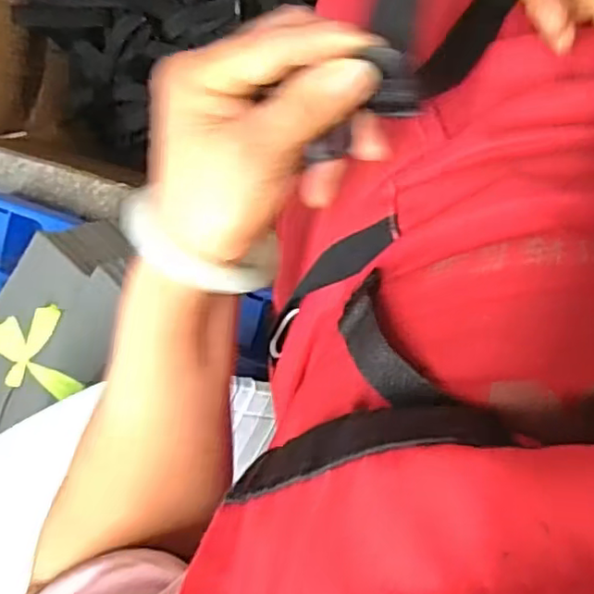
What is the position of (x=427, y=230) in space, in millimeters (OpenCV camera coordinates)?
(71, -36, 303)

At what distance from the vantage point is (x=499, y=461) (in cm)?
15.8

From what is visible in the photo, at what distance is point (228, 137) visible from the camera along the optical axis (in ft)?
0.78

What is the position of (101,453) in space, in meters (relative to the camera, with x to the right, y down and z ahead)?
(-0.090, 0.073, 0.330)

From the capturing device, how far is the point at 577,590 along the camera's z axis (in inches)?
5.50

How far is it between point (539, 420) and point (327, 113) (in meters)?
0.14

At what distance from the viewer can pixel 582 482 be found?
0.483ft

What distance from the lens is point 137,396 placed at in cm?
31.3

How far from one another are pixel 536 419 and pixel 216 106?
17.1 centimetres

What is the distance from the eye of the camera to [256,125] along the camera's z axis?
239 millimetres

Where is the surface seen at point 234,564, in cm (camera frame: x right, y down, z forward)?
(-1.6, 8.1, 20.5)

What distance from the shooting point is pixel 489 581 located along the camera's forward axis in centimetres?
14.9

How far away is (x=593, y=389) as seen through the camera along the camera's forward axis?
202 mm

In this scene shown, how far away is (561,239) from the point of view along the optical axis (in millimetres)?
245

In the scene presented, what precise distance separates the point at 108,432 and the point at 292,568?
0.17 m

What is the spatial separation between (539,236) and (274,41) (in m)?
0.14
